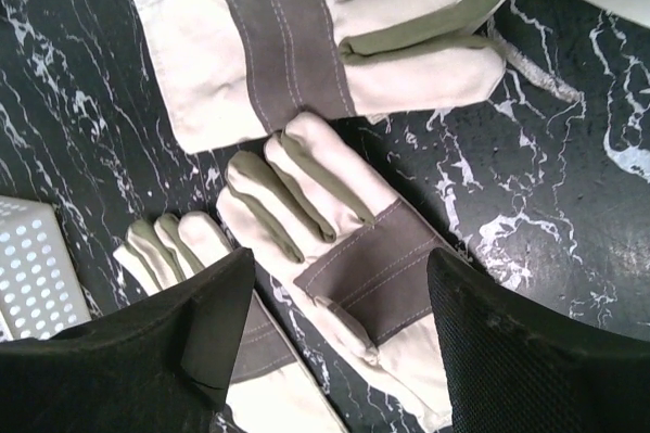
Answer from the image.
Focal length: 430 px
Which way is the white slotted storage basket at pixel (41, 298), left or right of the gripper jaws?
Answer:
left
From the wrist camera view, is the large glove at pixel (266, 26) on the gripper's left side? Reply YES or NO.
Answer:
YES
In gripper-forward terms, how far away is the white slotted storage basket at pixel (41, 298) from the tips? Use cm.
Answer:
12.7 centimeters
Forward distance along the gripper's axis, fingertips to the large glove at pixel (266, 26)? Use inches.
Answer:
6.6 inches
